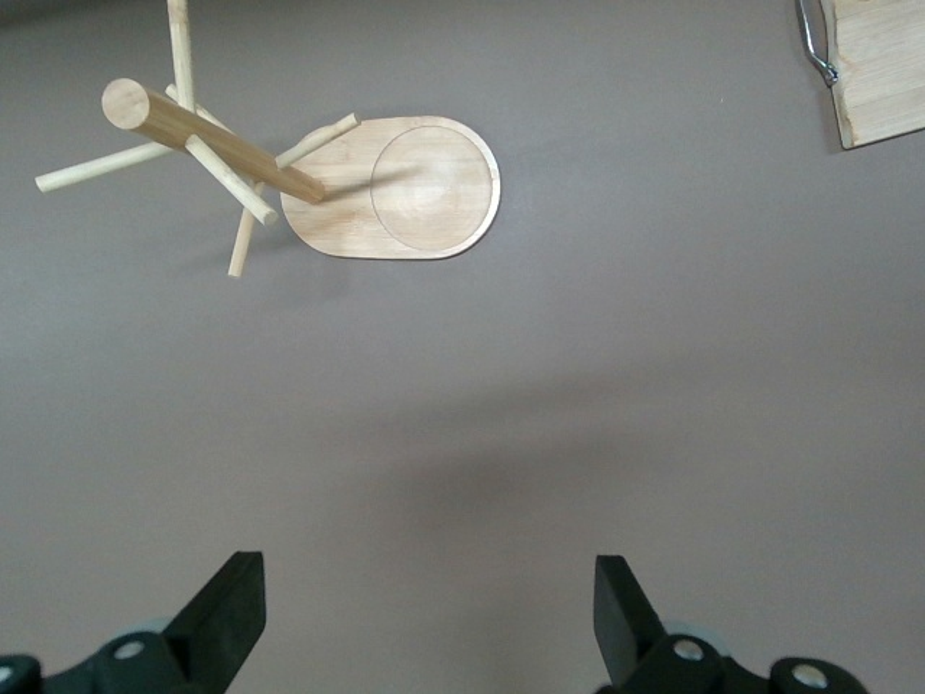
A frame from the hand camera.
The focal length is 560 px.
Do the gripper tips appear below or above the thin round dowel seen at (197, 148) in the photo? below
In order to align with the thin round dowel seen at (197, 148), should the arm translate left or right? left
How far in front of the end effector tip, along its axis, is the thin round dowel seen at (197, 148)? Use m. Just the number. 0.161
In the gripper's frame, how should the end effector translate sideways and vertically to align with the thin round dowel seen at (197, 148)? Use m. 0.141 left, then 0.163 up
